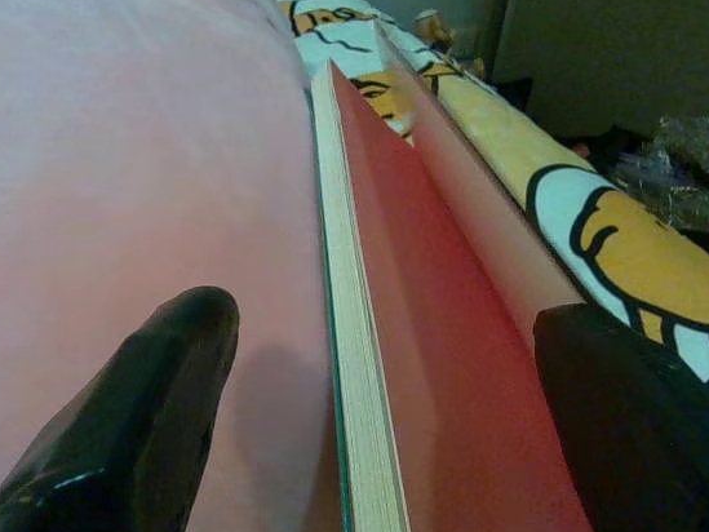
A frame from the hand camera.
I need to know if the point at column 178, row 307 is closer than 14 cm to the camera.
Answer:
Yes
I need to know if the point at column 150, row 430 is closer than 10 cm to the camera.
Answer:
Yes
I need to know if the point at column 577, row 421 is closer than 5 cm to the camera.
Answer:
No
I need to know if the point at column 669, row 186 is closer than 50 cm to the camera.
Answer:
No
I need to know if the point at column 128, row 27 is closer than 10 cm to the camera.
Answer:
No
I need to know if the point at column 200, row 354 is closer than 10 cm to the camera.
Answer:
Yes
